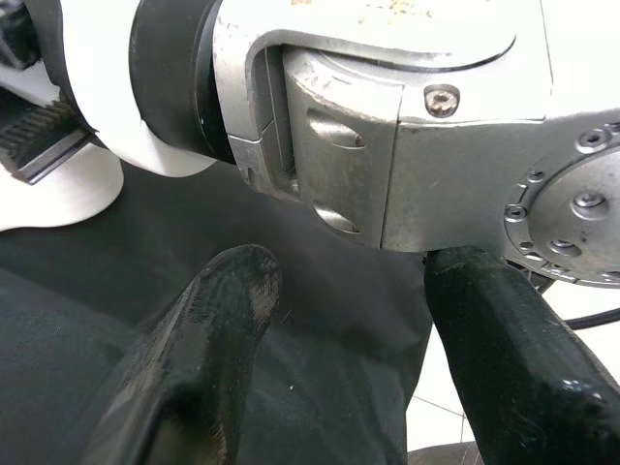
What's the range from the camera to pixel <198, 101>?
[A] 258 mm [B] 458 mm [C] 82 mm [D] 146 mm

C

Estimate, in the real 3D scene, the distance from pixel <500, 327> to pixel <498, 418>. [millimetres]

14 mm

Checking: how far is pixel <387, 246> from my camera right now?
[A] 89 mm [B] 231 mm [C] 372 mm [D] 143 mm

A

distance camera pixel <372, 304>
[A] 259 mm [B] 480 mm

A

